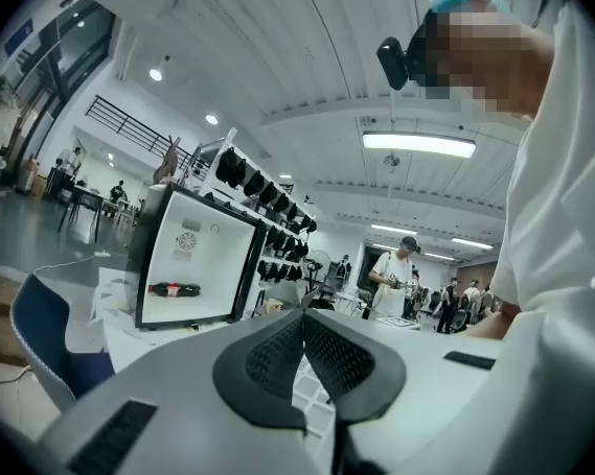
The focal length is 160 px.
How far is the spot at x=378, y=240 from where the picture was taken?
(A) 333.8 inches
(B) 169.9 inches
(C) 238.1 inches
B

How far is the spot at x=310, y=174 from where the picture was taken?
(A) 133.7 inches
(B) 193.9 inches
A

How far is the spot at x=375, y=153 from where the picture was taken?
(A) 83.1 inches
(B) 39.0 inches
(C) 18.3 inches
A

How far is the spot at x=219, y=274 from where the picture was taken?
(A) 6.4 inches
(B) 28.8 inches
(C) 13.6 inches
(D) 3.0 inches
B

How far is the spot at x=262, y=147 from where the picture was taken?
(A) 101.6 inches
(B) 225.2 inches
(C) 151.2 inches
A

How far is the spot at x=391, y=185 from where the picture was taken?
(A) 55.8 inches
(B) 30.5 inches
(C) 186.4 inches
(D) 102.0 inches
D

